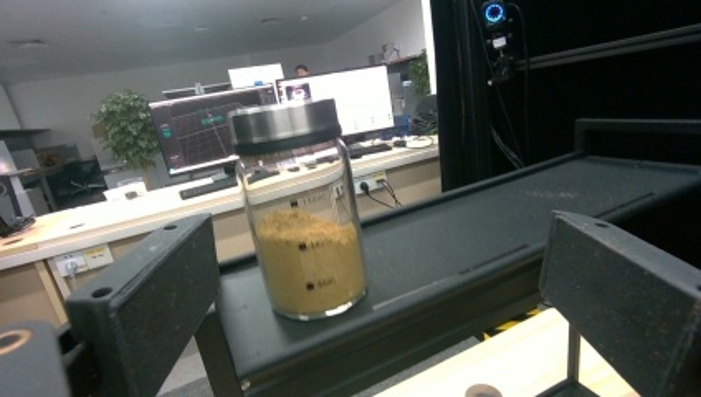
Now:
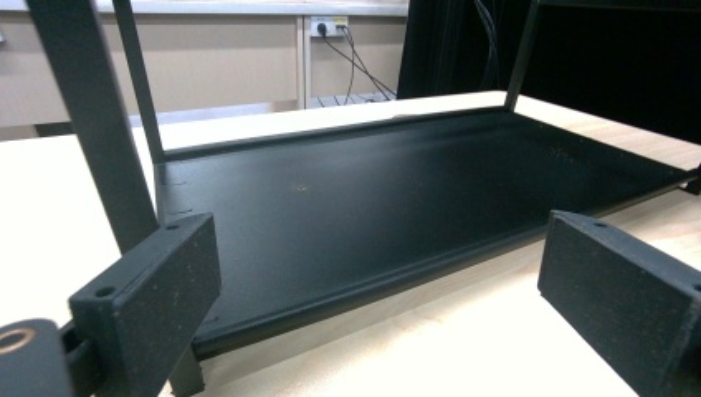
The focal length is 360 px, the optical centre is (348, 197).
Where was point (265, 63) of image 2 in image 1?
hidden
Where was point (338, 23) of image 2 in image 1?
[377, 179]
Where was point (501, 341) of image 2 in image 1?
out of view
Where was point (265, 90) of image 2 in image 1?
hidden
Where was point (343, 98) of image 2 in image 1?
hidden
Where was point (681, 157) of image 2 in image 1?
out of view
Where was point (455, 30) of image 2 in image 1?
[486, 173]
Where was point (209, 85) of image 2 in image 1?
hidden
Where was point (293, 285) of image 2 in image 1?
out of view
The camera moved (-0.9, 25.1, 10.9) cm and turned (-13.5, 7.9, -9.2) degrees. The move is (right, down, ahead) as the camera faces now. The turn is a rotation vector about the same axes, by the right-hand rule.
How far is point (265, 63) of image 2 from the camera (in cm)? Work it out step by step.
Same point in image 1: hidden, so can't triangulate
Depth by eye ≈ 137.4 cm
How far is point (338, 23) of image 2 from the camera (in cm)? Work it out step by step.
Same point in image 1: (377, 179)
Lens distortion: small
Without the rotation = (377, 179) rotated by (13.5, -7.9, 9.2) degrees = (337, 93)
Parallax in y = 93 - 23 = 70 px
Pixels from centre = 93 - 197 = -104 px
Depth = (focal length · move down - pixels from centre · move ahead) / parallax = (360 · 25.1 - (-104) · 10.9) / 70 = (9036 - (-1133.6)) / 70 = 10169.6 / 70 = 145.3 cm
